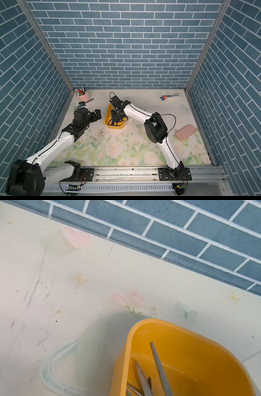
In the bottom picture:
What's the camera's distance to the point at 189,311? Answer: around 462 millimeters
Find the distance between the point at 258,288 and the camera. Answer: around 626 millimeters
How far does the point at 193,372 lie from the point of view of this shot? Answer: around 354 millimeters
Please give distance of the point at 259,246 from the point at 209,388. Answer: around 318 millimeters
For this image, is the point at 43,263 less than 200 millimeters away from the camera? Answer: no
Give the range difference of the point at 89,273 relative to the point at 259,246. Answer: around -152 millimeters
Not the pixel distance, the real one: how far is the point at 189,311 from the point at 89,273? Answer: around 190 millimeters
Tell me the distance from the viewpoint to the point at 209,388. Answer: around 348 millimeters
